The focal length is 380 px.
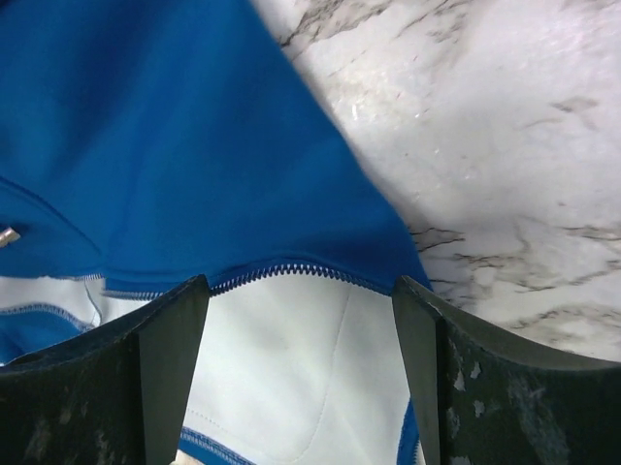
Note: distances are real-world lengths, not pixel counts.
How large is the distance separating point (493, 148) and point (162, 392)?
0.153 meters

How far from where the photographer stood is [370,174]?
18.7cm

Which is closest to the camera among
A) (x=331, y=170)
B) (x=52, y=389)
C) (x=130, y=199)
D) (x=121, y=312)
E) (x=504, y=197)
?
(x=52, y=389)

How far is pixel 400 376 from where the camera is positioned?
8.40 inches

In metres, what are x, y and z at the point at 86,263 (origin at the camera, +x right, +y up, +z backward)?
(-0.158, -0.019, -0.263)

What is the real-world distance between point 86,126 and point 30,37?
0.155 ft

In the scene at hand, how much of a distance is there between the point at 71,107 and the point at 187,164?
0.068 metres

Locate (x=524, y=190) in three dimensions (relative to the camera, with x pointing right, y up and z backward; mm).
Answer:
(89, 19, -159)

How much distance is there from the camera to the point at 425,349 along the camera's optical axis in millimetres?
103

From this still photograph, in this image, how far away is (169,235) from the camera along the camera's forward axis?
0.213 metres

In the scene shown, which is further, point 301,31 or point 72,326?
point 72,326

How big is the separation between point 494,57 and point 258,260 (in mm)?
144

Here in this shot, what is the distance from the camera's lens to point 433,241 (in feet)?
0.600

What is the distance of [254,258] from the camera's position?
0.208 metres

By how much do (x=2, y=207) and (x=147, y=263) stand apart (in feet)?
0.311

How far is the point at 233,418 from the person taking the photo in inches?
11.01

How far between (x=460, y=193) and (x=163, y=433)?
14.7cm

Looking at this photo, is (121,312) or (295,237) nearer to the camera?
(295,237)

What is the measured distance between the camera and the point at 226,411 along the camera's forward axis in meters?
0.283

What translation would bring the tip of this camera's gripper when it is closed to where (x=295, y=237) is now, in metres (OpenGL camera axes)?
(-0.004, 0.018, -0.049)

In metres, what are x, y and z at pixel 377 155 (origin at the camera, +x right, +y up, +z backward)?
(0.031, 0.038, -0.183)

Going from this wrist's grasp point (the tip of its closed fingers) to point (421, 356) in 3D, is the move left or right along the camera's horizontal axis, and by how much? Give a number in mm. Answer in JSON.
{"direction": "right", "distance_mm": 37}

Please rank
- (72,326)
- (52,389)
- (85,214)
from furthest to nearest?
(72,326), (85,214), (52,389)

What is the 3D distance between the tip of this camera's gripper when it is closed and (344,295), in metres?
0.071

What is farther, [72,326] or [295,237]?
[72,326]

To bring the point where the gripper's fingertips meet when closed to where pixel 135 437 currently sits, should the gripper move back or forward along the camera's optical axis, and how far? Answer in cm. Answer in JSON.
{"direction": "back", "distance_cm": 6.0}

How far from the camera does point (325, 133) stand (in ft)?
0.606
